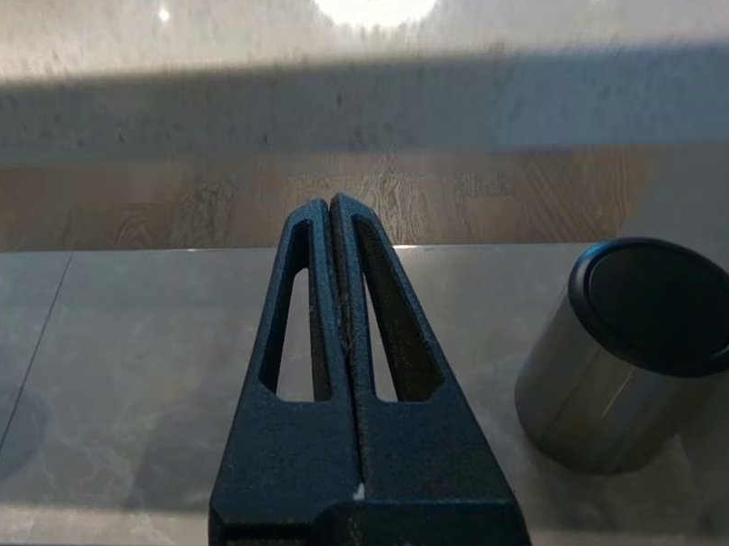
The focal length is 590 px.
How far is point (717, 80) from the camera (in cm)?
15.7
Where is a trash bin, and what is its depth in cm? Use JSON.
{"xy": [650, 330], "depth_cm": 64.5}
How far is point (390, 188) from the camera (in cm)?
118.6
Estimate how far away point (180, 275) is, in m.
1.104
